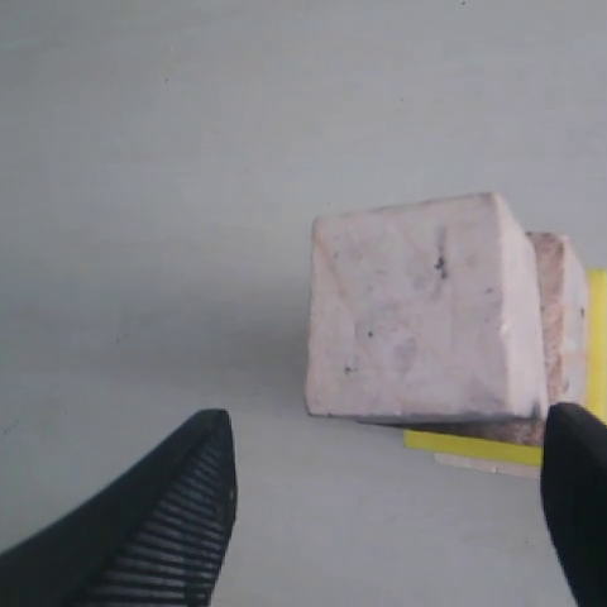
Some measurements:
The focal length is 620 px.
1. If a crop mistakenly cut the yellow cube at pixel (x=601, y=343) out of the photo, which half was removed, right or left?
right
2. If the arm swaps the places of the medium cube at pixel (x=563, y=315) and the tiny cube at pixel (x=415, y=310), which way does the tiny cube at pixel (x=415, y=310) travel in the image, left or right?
right
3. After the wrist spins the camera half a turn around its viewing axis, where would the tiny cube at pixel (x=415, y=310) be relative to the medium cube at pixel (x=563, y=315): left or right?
right
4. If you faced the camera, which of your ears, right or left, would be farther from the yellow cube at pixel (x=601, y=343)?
right
